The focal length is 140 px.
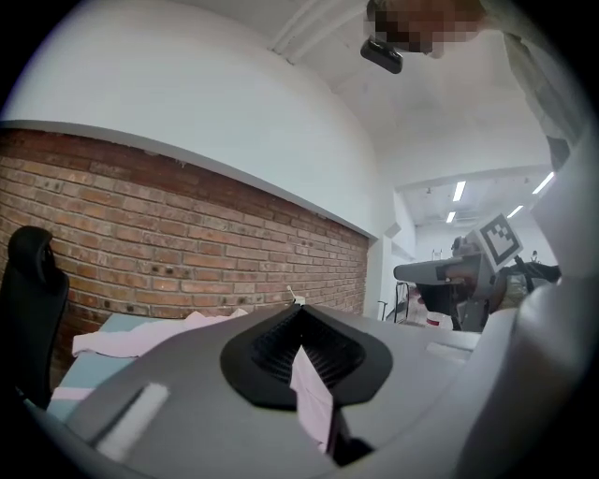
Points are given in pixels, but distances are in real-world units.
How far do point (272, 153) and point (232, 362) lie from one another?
77.8 cm

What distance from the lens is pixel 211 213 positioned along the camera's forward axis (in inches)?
22.84

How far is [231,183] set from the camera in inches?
25.43

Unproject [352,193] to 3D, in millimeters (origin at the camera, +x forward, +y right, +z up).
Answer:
(1183, 485, 395)

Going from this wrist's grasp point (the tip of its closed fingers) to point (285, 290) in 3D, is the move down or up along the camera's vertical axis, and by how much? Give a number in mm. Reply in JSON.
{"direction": "down", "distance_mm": 273}

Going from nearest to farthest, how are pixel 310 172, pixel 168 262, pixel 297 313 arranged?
1. pixel 297 313
2. pixel 168 262
3. pixel 310 172

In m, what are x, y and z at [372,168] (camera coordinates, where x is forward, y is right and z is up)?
(1.652, 0.988, 0.918)

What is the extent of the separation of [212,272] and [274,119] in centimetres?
87.5

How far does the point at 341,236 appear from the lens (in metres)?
1.275

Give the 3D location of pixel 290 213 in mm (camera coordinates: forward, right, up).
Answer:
(891, -48, 151)

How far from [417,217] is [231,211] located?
17.562 ft

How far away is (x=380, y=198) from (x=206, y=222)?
196.7cm

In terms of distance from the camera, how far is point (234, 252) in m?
0.646

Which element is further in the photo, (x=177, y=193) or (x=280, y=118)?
(x=280, y=118)

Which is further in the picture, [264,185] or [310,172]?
[310,172]

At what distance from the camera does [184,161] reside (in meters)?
0.460

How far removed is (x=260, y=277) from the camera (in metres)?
0.729

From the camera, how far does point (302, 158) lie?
789 millimetres

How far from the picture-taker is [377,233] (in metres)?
1.582

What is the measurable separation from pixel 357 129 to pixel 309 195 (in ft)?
5.132

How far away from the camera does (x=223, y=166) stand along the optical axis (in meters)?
0.512

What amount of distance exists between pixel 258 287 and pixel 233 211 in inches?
16.32

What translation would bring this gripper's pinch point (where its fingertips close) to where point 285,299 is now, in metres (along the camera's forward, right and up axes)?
(0.715, -0.083, -0.333)

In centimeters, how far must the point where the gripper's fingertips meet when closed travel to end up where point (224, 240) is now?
61.9

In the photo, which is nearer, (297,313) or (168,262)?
(297,313)

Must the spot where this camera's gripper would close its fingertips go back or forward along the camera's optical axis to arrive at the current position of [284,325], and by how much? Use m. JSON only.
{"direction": "back", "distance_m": 0.029}

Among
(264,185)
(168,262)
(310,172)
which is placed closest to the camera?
(168,262)
